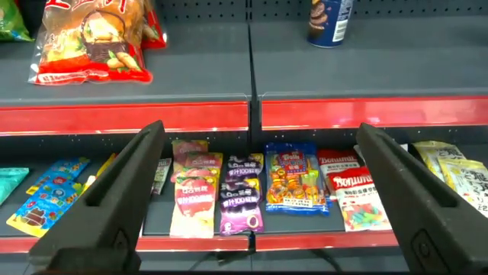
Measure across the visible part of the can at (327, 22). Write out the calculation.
Physical span ≈ 6.1 cm
Endpoints: (309, 20), (346, 25)
Apparent span = √((346 − 309)² + (25 − 20)²) = 37 px
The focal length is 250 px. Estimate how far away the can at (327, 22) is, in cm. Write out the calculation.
Depth = focal length × physical span ÷ apparent span = 250 × 6.1 ÷ 37 = 41.2 cm
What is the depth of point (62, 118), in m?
0.343
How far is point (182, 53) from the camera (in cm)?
43.2
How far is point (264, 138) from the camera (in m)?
0.773
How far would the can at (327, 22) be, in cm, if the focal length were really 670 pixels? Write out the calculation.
Depth = focal length × physical span ÷ apparent span = 670 × 6.1 ÷ 37 = 110.5 cm
